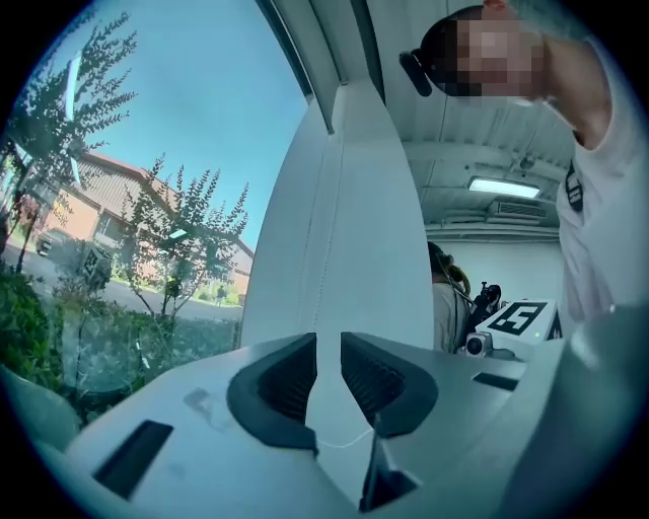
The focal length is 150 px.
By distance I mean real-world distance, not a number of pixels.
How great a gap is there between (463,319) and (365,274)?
1.557 ft

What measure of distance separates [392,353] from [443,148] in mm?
2018

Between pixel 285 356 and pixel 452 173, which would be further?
pixel 452 173

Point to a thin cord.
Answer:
(343, 444)

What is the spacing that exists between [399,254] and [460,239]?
2868mm

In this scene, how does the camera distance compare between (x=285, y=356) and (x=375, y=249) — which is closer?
(x=285, y=356)

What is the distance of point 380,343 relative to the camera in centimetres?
7.4

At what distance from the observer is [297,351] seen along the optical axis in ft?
0.246

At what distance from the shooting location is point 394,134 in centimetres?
36.3

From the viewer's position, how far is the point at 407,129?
1137mm

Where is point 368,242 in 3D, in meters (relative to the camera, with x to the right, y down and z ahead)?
(0.083, -0.034, 0.296)

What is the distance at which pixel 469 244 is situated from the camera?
211.0 centimetres

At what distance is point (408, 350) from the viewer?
62mm

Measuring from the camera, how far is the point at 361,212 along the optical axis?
12.58 inches

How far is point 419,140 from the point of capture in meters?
1.212

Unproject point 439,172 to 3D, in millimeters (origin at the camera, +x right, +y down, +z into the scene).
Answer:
(1393, -1077, 1491)

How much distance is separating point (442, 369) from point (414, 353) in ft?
0.053
